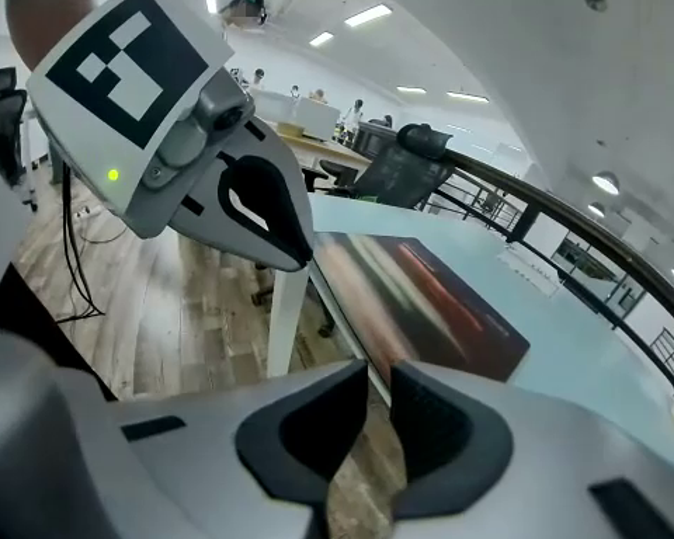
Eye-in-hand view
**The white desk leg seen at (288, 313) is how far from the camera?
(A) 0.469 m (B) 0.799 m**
A

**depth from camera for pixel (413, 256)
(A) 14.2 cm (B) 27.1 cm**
B

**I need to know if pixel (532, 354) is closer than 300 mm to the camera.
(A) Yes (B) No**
A

